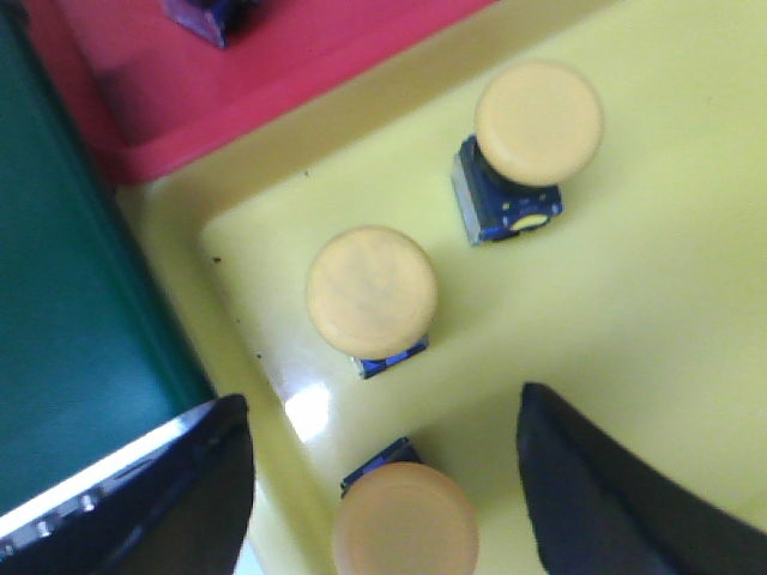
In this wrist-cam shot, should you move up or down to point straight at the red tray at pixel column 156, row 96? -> up
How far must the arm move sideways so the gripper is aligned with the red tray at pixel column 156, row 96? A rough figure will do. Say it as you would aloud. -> four inches to the left
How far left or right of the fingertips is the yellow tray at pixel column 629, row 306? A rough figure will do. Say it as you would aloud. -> four inches to the right
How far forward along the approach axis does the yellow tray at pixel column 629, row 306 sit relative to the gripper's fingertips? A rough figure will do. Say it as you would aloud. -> five inches
